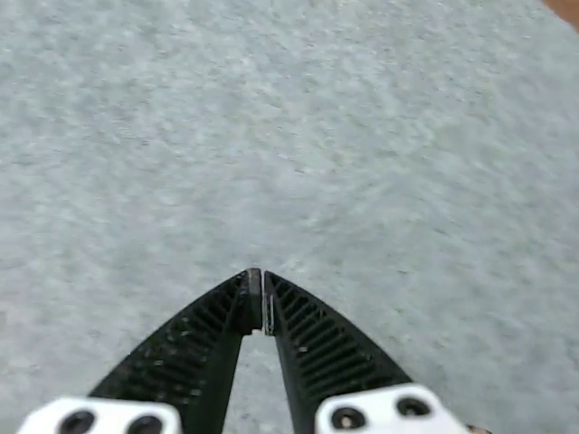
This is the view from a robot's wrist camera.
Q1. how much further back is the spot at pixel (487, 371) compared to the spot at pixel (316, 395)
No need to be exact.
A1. 17 centimetres.

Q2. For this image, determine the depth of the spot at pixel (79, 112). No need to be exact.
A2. 28 centimetres.

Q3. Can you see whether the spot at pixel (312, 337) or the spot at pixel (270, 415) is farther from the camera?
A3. The spot at pixel (270, 415).

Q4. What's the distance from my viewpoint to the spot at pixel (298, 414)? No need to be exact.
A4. 8 centimetres.

